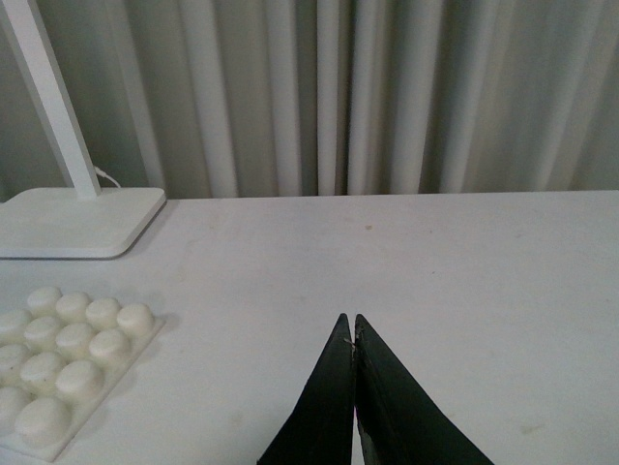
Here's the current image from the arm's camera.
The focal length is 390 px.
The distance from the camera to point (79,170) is 21 inches.
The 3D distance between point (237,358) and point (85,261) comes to 10 inches.
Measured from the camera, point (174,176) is 25 inches away.
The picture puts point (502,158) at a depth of 25 inches.
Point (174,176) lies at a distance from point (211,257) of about 9 inches.
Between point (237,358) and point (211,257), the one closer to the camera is point (237,358).
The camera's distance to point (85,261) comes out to 18 inches.
